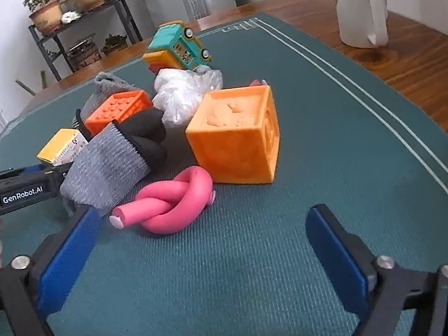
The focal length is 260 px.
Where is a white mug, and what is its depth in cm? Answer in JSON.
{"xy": [362, 13], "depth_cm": 26.9}
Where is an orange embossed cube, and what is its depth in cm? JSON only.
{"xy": [236, 136], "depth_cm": 16.9}
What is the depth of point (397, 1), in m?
0.357
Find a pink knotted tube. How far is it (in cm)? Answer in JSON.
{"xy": [165, 204], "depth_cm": 18.2}
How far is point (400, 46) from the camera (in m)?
0.279
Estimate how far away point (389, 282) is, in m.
0.053
